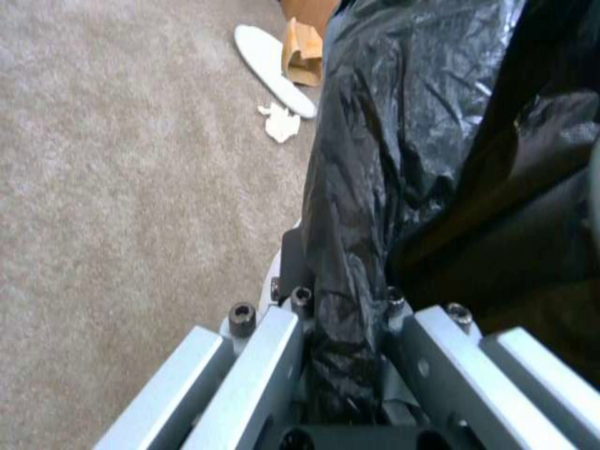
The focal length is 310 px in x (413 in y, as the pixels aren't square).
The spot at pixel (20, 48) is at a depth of 47.5 centimetres.
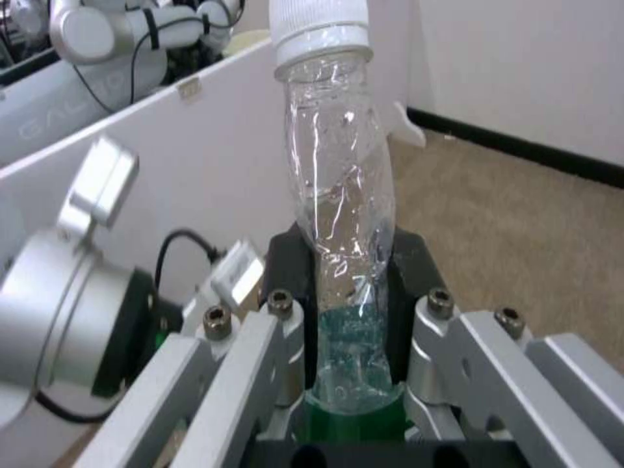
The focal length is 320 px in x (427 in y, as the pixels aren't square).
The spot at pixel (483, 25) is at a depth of 100.9 centimetres.
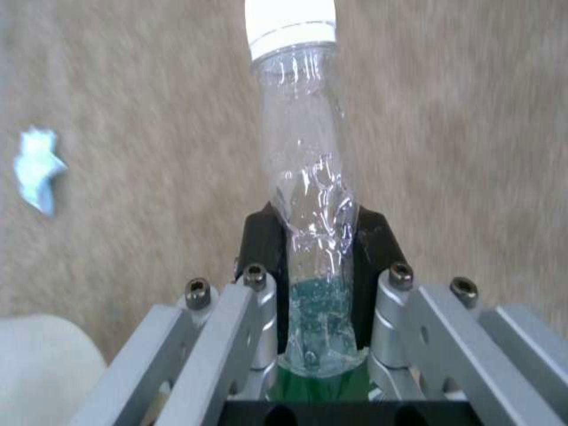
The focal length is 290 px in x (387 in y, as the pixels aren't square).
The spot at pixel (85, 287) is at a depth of 45.6 centimetres.
